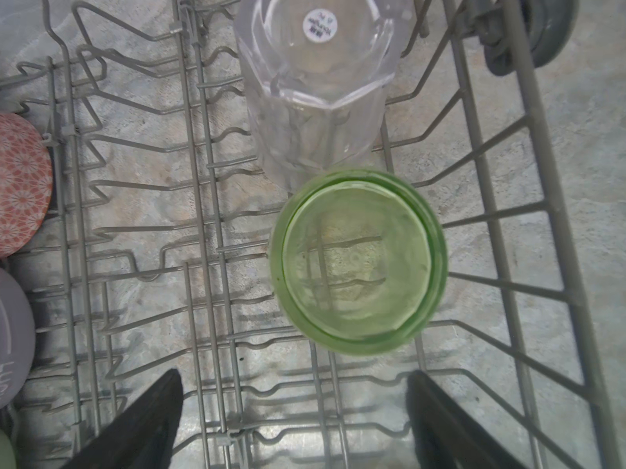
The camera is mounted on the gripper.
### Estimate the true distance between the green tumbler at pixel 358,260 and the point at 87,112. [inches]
About 9.7 in apart.

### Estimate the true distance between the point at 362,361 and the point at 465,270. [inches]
About 3.6 in apart.

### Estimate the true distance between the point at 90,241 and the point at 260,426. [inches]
About 7.4 in apart.

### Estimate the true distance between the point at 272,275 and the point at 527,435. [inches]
About 8.1 in apart.

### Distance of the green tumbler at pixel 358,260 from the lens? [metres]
It's about 0.190 m away.

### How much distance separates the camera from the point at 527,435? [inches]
I'd say 7.1 in.

